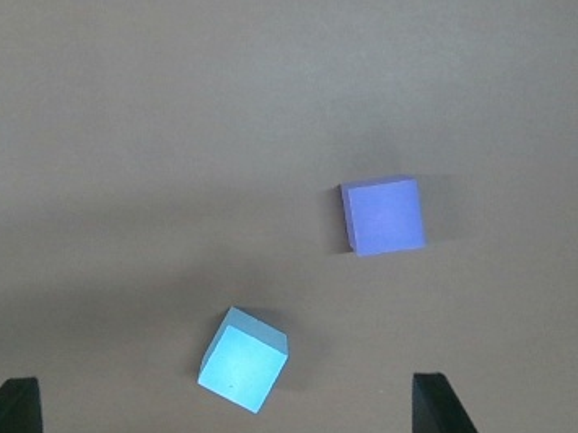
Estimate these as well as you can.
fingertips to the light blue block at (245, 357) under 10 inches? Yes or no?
no
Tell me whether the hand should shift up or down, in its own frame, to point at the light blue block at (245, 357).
down
